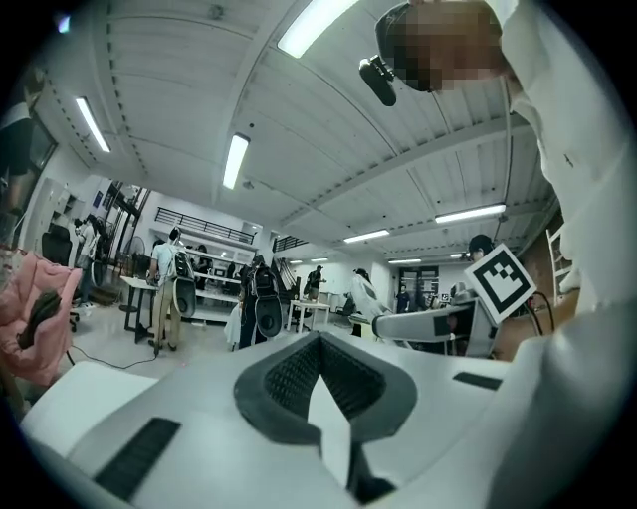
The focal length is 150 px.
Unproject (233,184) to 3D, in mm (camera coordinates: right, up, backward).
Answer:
(-1345, 1162, -2096)

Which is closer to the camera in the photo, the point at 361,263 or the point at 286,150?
the point at 286,150

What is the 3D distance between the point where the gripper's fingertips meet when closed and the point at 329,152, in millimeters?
2268

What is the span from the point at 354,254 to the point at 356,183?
332.0cm

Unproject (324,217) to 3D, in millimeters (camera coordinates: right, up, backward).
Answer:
(190, 972, -3623)

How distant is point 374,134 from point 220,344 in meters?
3.71

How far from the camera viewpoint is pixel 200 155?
1.88 m

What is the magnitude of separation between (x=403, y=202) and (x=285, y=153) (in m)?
2.27

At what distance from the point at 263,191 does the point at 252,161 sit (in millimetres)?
843

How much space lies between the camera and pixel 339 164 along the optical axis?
6.596ft

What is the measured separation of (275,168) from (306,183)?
598 mm

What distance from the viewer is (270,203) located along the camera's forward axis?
3363mm

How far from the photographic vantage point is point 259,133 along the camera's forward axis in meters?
1.58

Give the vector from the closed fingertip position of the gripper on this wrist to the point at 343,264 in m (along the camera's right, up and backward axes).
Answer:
(0.950, -0.251, -5.235)

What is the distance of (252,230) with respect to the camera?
24.969 ft

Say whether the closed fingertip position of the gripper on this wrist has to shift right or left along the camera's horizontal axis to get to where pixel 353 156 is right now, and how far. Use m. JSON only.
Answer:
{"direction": "right", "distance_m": 0.497}

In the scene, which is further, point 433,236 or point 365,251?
point 365,251

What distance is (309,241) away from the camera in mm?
4775

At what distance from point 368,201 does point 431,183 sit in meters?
1.18

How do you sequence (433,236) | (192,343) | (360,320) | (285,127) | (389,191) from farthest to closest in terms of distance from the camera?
1. (433,236)
2. (389,191)
3. (192,343)
4. (285,127)
5. (360,320)

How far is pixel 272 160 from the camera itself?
2.06 m

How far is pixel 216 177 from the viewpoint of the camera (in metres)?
2.20

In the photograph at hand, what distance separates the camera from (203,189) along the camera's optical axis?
2900 mm

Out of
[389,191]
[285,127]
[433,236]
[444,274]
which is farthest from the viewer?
[444,274]

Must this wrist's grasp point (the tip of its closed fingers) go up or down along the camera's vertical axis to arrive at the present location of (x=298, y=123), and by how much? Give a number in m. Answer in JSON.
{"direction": "up", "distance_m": 1.634}

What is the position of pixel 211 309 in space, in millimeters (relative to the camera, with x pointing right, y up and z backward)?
(-2641, -1333, -3193)
